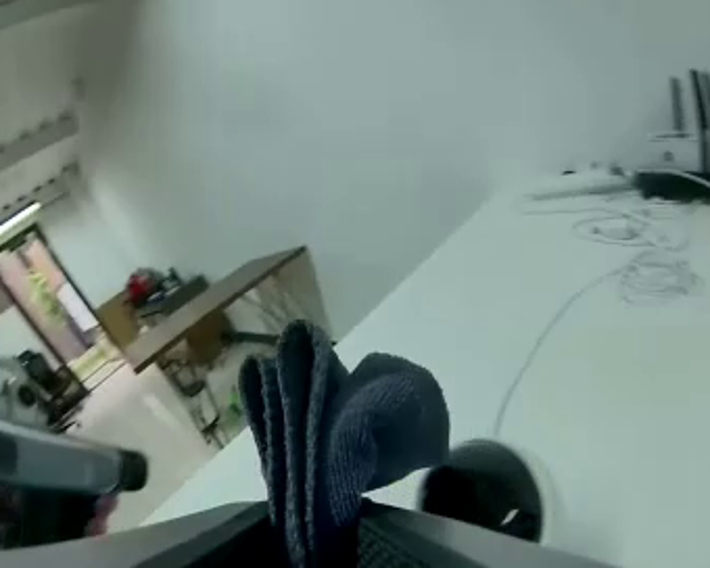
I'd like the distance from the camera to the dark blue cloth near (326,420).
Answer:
around 89 mm
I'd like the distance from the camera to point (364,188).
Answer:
around 1202 mm
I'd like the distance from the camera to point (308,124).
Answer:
around 1175 mm
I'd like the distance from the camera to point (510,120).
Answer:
around 811 mm
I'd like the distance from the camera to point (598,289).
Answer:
around 352 mm
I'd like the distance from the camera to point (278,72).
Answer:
around 1103 mm
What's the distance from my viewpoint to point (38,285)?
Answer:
around 2955 mm
